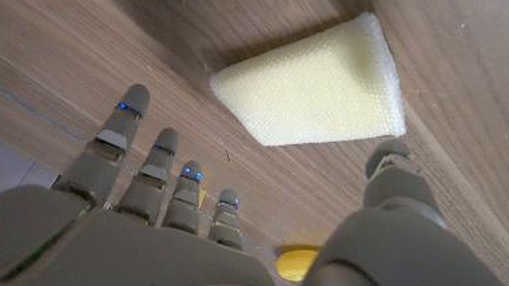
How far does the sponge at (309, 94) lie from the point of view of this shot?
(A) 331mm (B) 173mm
(B) 173mm

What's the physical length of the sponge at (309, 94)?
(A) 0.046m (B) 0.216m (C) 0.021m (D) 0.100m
(D) 0.100m

